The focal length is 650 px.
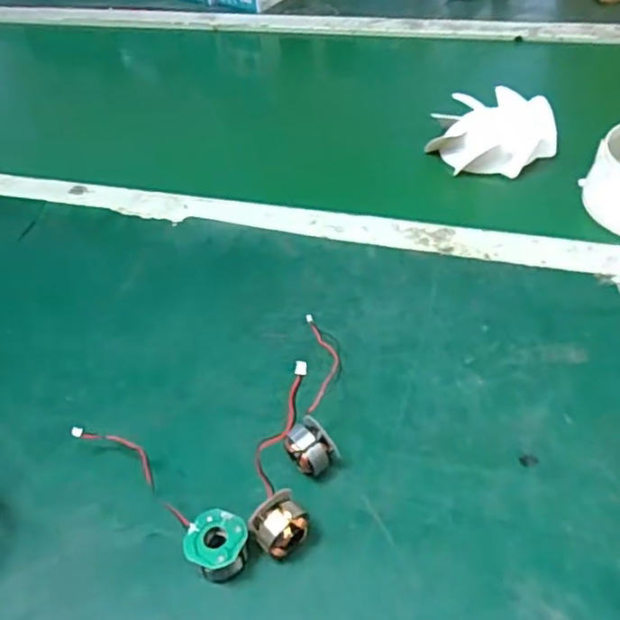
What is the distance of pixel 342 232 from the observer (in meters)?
0.547

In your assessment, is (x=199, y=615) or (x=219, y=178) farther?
(x=219, y=178)

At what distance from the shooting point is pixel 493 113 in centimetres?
60.8

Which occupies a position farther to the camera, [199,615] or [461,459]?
[461,459]

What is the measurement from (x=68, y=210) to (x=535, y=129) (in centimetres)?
43.3

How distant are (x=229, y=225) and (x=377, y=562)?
0.317 metres

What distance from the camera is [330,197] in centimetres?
112.0

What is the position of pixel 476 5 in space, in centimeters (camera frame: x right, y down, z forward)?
(23.6, -43.1, 92.5)

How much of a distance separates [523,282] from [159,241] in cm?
29.5

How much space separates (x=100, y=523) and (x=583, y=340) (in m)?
0.326

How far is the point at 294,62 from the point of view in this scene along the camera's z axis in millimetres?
1034

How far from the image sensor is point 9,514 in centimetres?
37.5

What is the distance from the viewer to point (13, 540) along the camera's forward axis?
14.33 inches

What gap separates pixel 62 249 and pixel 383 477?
0.350m

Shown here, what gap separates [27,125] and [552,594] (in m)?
0.984

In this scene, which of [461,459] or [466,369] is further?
[466,369]

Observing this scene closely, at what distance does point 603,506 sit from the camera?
351mm

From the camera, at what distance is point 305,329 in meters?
0.465

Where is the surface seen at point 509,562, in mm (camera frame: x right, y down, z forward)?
(102, 130, 334)

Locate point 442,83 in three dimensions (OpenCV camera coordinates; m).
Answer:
(0.206, -0.350, 1.008)

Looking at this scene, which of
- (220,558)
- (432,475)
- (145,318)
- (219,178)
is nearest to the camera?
(220,558)

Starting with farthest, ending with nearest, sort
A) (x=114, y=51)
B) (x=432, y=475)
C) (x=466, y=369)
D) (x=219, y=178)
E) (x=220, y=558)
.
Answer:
(x=114, y=51)
(x=219, y=178)
(x=466, y=369)
(x=432, y=475)
(x=220, y=558)

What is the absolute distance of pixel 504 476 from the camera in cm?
36.8
